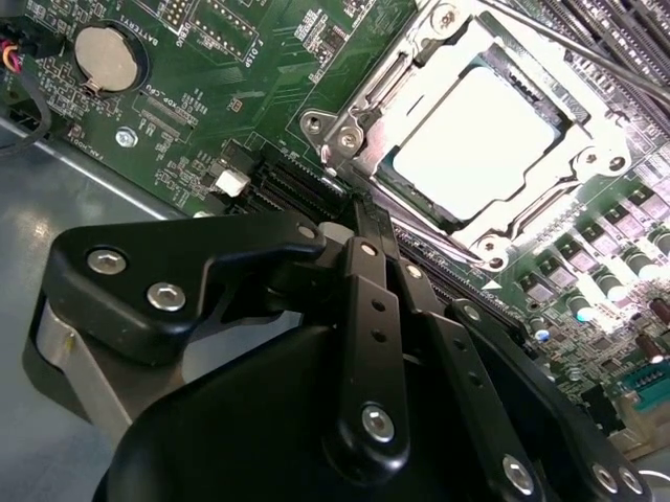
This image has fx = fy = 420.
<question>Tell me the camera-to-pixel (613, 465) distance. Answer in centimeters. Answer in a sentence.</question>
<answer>Pixel (613, 465) is at a depth of 8 cm.</answer>
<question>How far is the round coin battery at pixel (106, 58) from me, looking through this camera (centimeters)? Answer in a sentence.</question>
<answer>Relative to the camera, the round coin battery at pixel (106, 58) sits at a depth of 13 cm.</answer>
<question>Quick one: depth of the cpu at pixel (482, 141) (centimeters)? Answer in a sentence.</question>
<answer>In camera coordinates, the cpu at pixel (482, 141) has a depth of 14 cm.</answer>
